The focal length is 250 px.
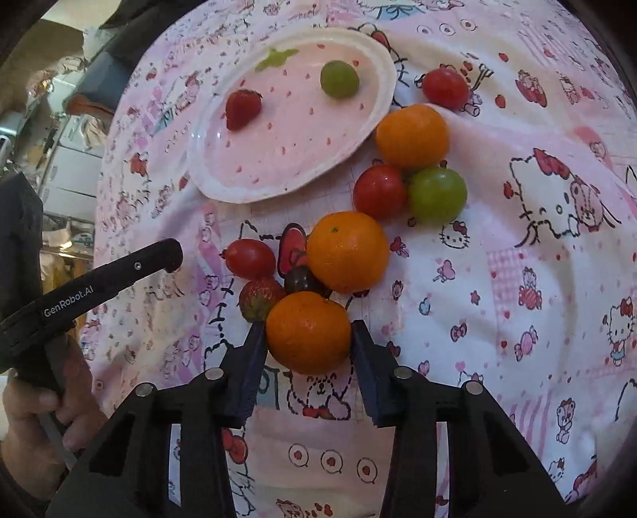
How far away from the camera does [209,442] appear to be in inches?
1.84

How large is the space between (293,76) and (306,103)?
50 millimetres

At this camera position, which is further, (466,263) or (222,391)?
(466,263)

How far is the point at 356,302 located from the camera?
0.133 metres

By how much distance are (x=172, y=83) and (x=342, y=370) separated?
0.465 metres

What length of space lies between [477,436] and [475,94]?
19.2 cm

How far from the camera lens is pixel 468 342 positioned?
0.097m

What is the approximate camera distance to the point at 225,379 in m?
0.074

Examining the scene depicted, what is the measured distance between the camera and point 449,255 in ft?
0.372

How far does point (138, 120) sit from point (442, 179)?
1.448 feet

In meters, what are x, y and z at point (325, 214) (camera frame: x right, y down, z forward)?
(0.011, -0.033, 0.156)

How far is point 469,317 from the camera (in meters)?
0.100

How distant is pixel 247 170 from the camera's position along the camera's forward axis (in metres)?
0.192

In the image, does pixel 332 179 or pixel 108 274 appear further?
pixel 332 179

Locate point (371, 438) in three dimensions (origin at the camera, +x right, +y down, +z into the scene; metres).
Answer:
(0.033, 0.089, 0.101)

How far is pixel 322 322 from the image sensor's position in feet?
0.338

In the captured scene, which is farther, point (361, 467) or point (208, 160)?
point (208, 160)

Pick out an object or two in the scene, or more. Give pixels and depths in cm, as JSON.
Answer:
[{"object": "orange", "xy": [309, 333], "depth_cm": 10.1}, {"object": "green grape", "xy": [437, 195], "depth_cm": 10.5}, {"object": "dark grape", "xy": [303, 280], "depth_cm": 14.3}, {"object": "strawberry", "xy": [261, 298], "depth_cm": 13.7}, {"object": "plate", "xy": [370, 120], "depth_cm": 13.1}]
